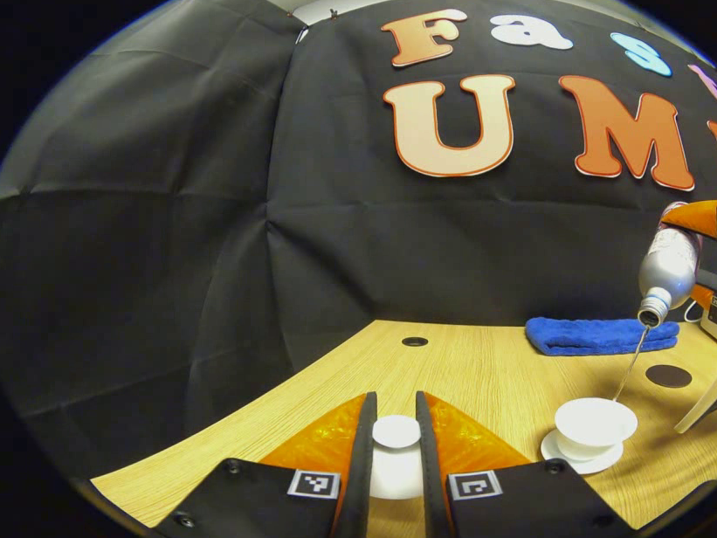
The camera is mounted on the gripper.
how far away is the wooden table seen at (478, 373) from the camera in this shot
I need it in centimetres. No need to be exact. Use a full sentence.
The estimated depth of the wooden table seen at (478, 373) from the camera is 39 centimetres.
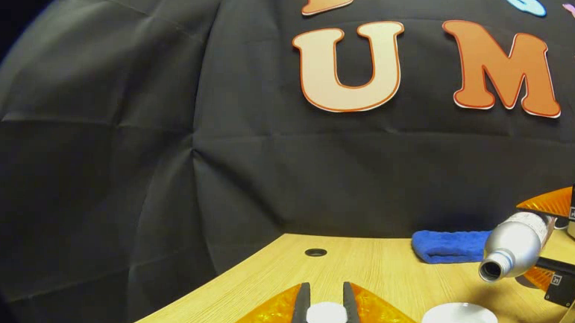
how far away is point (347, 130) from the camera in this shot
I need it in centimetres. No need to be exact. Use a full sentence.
The estimated depth of point (347, 130) from the camera is 62 centimetres.
